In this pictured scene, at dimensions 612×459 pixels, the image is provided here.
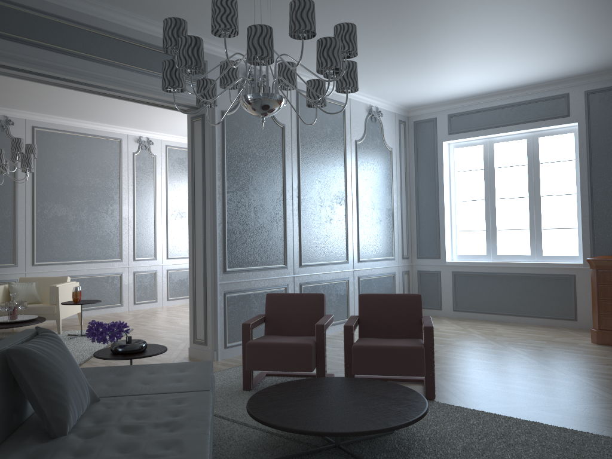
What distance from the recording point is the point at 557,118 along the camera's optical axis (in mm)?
5957

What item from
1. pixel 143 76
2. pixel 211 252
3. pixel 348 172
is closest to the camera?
pixel 143 76

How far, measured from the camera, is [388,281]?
21.9ft

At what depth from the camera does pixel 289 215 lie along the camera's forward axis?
209 inches

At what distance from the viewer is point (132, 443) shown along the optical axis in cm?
174

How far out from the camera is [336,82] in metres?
2.70

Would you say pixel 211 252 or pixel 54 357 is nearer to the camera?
pixel 54 357

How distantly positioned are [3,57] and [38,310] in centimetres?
347

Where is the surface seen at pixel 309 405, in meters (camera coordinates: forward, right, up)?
(2.52, 0.02, -0.88)

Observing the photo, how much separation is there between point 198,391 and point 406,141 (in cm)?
540

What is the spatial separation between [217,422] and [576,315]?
445 centimetres

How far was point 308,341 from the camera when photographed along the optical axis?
3463mm

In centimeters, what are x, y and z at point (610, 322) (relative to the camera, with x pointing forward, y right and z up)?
(488, 280, -94)

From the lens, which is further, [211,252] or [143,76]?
[211,252]

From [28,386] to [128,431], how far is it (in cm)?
37

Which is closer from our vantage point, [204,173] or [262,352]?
[262,352]

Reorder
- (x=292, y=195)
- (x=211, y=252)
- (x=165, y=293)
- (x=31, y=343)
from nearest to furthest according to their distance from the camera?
(x=31, y=343) < (x=211, y=252) < (x=292, y=195) < (x=165, y=293)

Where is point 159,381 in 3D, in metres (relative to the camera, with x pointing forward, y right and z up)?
(2.52, -0.70, -0.77)

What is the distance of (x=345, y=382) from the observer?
2907mm

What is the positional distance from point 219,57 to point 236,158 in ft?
2.95

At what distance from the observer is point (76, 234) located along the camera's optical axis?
24.2 ft

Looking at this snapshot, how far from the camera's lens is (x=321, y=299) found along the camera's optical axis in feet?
12.8

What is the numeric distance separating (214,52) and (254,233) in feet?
5.41
